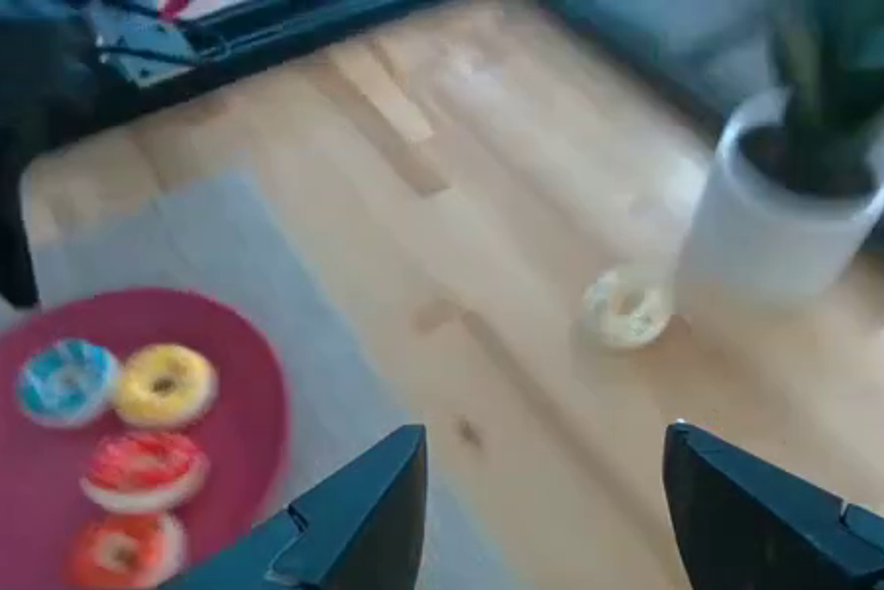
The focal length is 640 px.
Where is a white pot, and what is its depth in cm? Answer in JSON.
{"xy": [774, 238], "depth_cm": 33.7}
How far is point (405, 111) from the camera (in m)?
0.485
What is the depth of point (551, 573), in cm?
30.0
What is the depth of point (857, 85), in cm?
27.3
